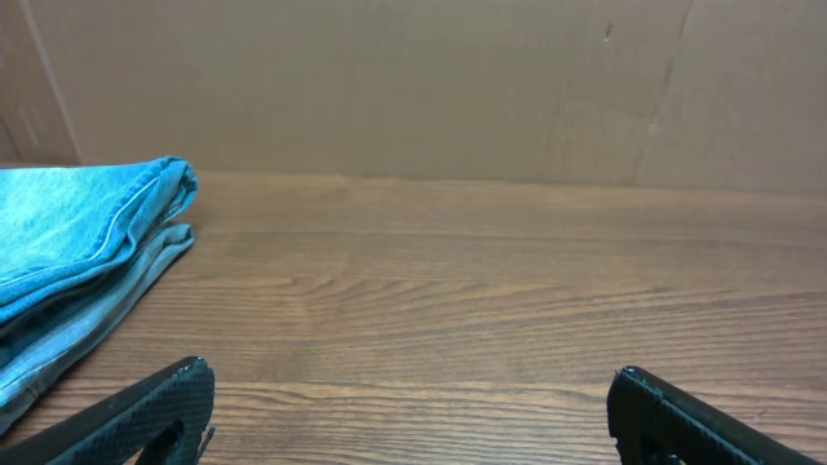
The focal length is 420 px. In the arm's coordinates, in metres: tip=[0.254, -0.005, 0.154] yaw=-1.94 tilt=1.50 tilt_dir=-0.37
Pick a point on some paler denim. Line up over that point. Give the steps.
Paler denim: at (93, 240)
Going straight down, the gripper lands: below the image
Offset right in the image ≈ -0.236 m
Offset up in the image ≈ 0.200 m
Image right, in the arm's axes = (cos(yaw), sin(yaw)) = (cos(-1.94), sin(-1.94)) = (-0.361, -0.933)
Image up, in the arm's axes = (-sin(yaw), cos(yaw)) = (0.933, -0.361)
Move = offset right * image right + offset up * image up = -0.236 * (-0.361, -0.933) + 0.200 * (0.933, -0.361) = (0.272, 0.148) m
Target = tip + move = (0.254, -0.005) + (0.272, 0.148) = (0.526, 0.143) m
Length of the move = sqrt(0.272^2 + 0.148^2) = 0.310 m
Lined up before the move (within 0.02 m)? 0.310 >= 0.02, so no
